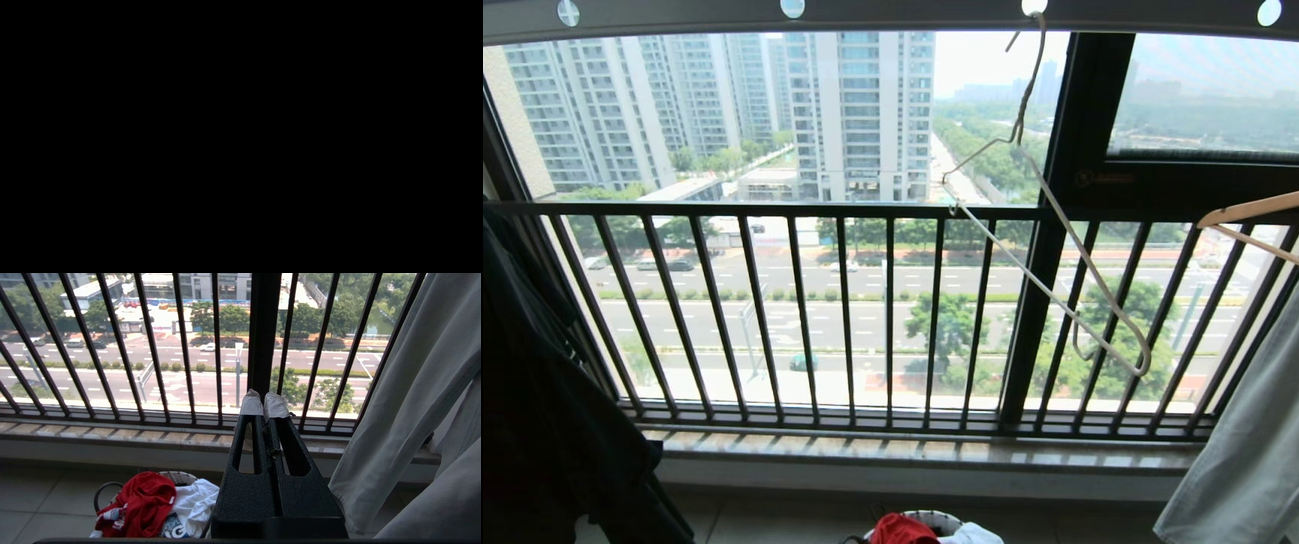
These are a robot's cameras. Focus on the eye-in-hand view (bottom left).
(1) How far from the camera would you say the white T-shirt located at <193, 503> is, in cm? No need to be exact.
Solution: It's roughly 82 cm from the lens.
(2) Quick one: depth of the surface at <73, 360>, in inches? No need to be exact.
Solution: That's 41 in.
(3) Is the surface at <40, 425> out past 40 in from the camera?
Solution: yep
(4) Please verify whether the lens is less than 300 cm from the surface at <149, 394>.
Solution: yep
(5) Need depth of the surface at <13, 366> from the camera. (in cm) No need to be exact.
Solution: 105 cm from the camera.
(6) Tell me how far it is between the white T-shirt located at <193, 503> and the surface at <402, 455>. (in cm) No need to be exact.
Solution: Just about 63 cm.
